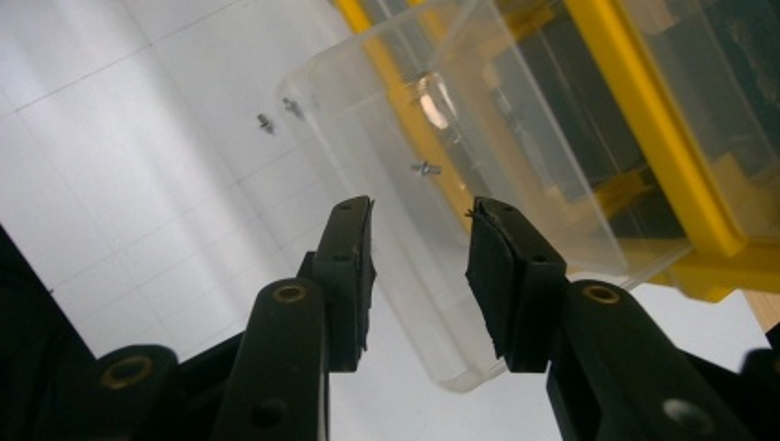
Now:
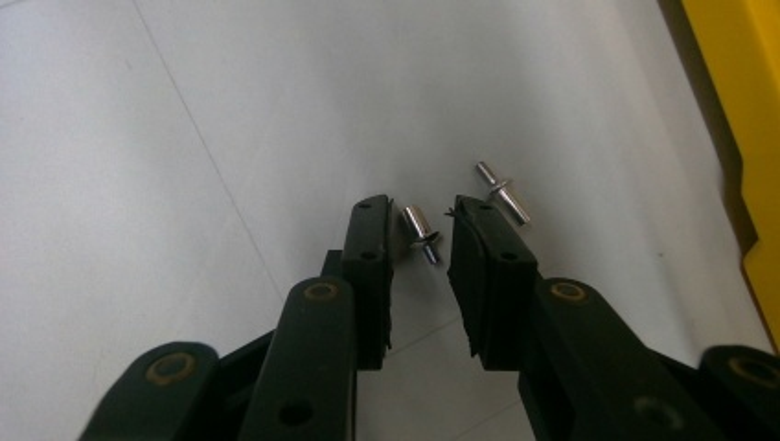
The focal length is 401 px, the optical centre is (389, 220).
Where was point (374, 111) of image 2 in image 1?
[244, 81]
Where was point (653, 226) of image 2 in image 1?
[360, 115]
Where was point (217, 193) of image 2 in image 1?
[191, 115]
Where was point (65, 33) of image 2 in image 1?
[133, 65]
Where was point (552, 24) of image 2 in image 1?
[309, 43]
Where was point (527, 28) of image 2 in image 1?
[299, 45]
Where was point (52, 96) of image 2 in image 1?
[131, 86]
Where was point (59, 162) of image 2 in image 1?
[136, 108]
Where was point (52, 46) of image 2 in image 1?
[129, 70]
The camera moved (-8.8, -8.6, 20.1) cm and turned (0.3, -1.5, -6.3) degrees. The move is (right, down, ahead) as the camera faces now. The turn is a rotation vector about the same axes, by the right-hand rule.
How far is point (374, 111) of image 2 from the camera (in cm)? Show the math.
In image 1: (244, 81)
Lens distortion: small
Without the rotation = (244, 81) rotated by (-0.3, 1.5, 6.3) degrees = (272, 70)
Disparity in x = 272 - 374 = -102 px
Pixels from centre = 272 - 389 = -117 px
Depth = (focal length · move right - pixels from centre · move ahead) / disparity = (401 · (-8.8) - (-117) · 20.1) / (-102) = (-3528.8 - (-2351.7)) / (-102) = -1177.1 / (-102) = 11.5 cm
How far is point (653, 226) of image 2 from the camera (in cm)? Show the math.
In image 1: (360, 115)
Lens distortion: small
Without the rotation = (360, 115) rotated by (-0.3, 1.5, 6.3) degrees = (382, 115)
Disparity in x = 382 - 653 = -271 px
Pixels from centre = 382 - 389 = -7 px
Depth = (focal length · move right - pixels from centre · move ahead) / disparity = (401 · (-8.8) - (-7) · 20.1) / (-271) = (-3528.8 - (-140.7)) / (-271) = -3388.1 / (-271) = 12.5 cm
